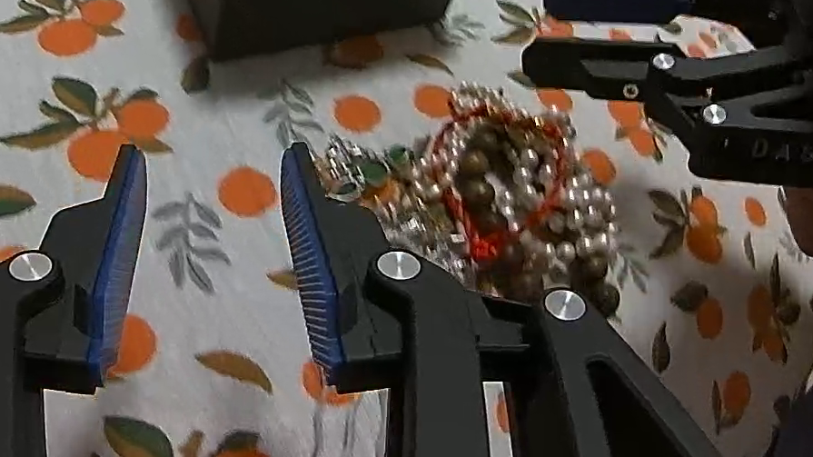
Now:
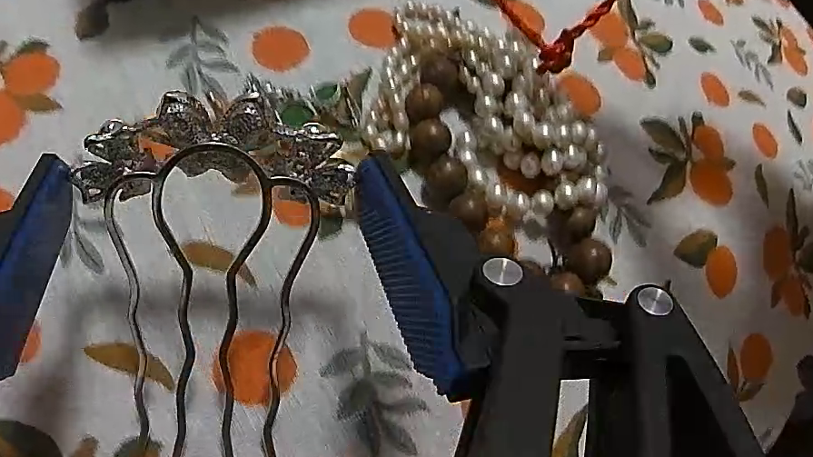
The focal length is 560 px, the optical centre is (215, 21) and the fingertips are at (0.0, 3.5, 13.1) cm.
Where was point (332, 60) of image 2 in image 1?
[400, 126]
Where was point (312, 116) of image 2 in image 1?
[386, 172]
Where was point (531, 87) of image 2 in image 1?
[560, 159]
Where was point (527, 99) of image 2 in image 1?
[556, 169]
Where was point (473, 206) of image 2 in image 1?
[512, 252]
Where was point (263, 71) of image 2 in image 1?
[344, 132]
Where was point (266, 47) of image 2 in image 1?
[346, 112]
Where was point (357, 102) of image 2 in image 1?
[418, 162]
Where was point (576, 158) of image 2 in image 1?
[594, 217]
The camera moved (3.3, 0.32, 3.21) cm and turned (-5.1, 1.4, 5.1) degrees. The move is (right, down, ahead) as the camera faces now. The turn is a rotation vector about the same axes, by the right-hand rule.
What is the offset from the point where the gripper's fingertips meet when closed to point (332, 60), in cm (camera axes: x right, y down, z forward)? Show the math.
Same point in image 1: (400, 126)
Lens distortion: too large to triangulate
Estimated depth ≈ 19.6 cm
Right of the camera = (x − centre x) × depth ÷ focal length = (332 − 215) × 19.6 ÷ 560 = 4.1 cm
Down from the camera = (y − centre y) × depth ÷ focal length = (60 − 21) × 19.6 ÷ 560 = 1.4 cm
From the fingertips = (right, down, depth) − fingertips = (4.1, 1.4, 19.6) − (0.0, 3.5, 13.1) = (4.1, -2.1, 6.5) cm
Between the fingers? no
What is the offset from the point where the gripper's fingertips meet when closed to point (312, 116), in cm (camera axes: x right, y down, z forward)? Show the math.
Same point in image 1: (386, 172)
Lens distortion: too large to triangulate
Estimated depth ≈ 17.6 cm
Right of the camera = (x − centre x) × depth ÷ focal length = (312 − 215) × 17.6 ÷ 560 = 3.0 cm
Down from the camera = (y − centre y) × depth ÷ focal length = (116 − 21) × 17.6 ÷ 560 = 3.0 cm
From the fingertips = (right, down, depth) − fingertips = (3.0, 3.0, 17.6) − (0.0, 3.5, 13.1) = (3.0, -0.5, 4.5) cm
Between the fingers? no
